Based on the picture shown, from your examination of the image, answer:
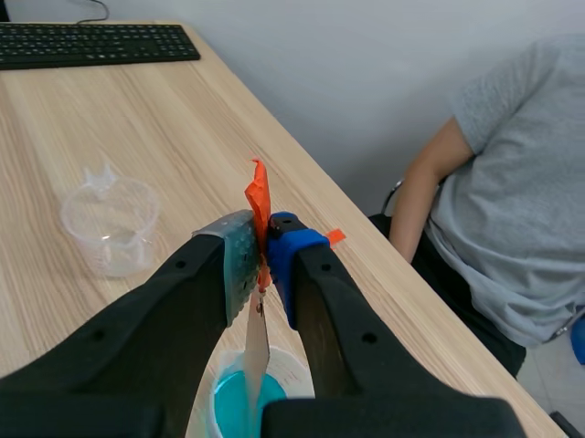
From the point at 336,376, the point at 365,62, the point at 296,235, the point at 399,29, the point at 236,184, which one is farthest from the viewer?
the point at 365,62

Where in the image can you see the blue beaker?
[240,402]

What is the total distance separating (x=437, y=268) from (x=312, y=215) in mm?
348

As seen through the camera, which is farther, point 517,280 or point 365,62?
point 365,62

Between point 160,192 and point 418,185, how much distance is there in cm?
56.3

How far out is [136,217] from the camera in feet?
1.453

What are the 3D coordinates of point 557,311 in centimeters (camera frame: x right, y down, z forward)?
(53.2, 19.5, 72.5)

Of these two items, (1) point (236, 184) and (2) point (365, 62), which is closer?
(1) point (236, 184)

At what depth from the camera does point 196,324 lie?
9.0 centimetres

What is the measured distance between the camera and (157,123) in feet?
1.950

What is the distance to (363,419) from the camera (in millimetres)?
43

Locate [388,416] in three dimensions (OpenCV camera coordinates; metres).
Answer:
(0.011, 0.024, 0.043)

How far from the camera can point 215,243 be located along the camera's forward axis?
0.098 m

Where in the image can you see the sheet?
(256, 350)

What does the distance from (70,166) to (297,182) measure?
13.17 inches

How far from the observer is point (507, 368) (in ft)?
2.277

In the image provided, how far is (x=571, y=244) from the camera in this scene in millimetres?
631

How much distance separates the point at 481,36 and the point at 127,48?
735 millimetres

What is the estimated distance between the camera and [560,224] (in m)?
0.630
